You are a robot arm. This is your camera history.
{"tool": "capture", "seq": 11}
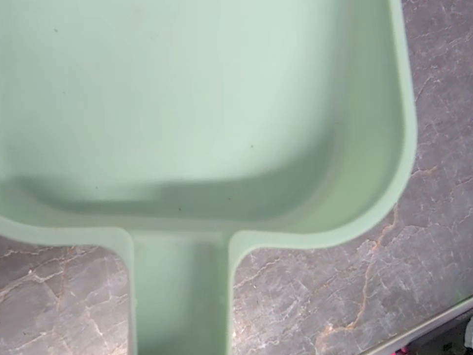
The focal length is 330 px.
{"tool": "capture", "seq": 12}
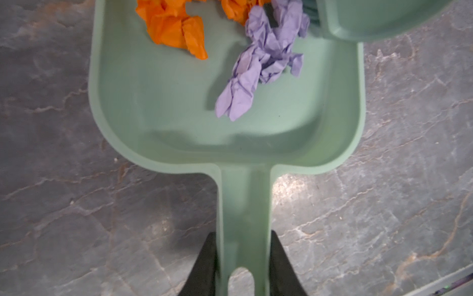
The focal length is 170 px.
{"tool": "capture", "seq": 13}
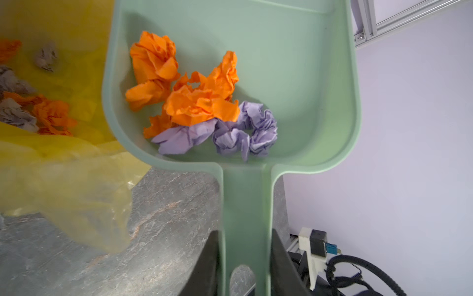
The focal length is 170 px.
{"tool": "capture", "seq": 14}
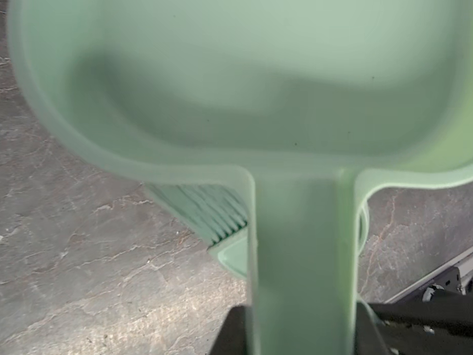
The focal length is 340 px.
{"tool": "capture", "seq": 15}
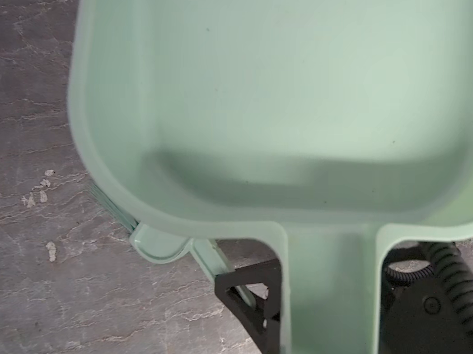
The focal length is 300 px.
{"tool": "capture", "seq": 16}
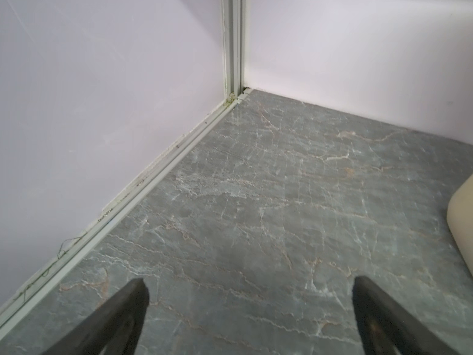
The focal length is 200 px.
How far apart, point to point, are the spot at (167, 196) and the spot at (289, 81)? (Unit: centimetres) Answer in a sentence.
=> The estimated distance from the spot at (289, 81) to the spot at (167, 196) is 33cm.
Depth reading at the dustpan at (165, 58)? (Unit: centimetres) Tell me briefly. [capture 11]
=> The dustpan at (165, 58) lies at roughly 12cm from the camera.
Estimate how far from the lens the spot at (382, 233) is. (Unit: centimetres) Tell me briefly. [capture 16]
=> The camera depth at the spot at (382, 233) is 22cm.
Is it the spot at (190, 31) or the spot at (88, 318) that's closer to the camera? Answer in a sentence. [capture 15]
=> Looking at the spot at (190, 31) and the spot at (88, 318), the camera sits closer to the spot at (190, 31).
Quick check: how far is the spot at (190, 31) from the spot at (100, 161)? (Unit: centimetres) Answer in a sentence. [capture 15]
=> The real-world distance between the spot at (190, 31) and the spot at (100, 161) is approximately 6cm.
